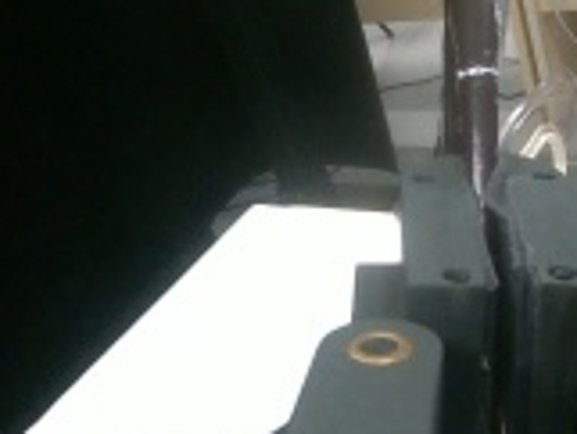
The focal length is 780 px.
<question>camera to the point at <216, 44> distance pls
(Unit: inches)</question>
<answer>Approximately 65 inches.</answer>
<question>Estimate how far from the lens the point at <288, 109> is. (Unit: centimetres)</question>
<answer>Estimated at 165 centimetres.</answer>
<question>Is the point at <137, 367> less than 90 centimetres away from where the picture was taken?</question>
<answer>Yes.</answer>
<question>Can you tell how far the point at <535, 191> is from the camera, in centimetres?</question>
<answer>10 centimetres.</answer>
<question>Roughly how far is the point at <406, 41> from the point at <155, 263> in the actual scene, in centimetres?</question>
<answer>approx 137 centimetres</answer>
